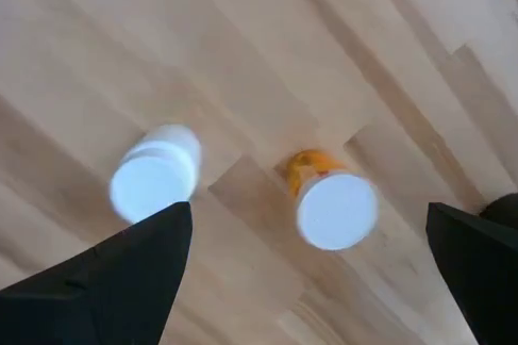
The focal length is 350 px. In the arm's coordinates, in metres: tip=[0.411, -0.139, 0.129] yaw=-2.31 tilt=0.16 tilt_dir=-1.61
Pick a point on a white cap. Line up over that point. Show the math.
White cap: at (334, 207)
Where the gripper would land: (272, 134)
Error right in the picture ≈ 0.026 m
Error up in the picture ≈ -0.027 m
Picture right, in the arm's axes = (cos(yaw), sin(yaw)) = (cos(-2.31), sin(-2.31)) = (-0.674, -0.739)
Picture up, in the arm's axes = (-sin(yaw), cos(yaw)) = (0.739, -0.674)
Move = error right × picture right + error up × picture up = 0.026 × (-0.674, -0.739) + (-0.027) × (0.739, -0.674) = (-0.037, -0.001) m
New position = tip + move = (0.411, -0.139) + (-0.037, -0.001) = (0.374, -0.140) m
Length of the move = √((-0.037)² + (-0.001)²) = 0.037 m
Already lined up (within 0.02 m)? 0.037 ≥ 0.02, so no
